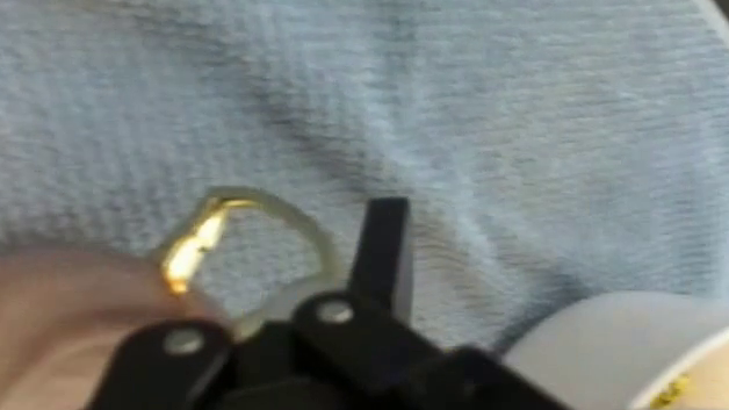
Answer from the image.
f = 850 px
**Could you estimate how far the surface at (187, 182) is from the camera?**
232 mm

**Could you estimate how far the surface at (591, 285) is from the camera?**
323 mm

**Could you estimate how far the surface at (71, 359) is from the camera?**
202 mm

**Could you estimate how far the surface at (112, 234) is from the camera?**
227 mm

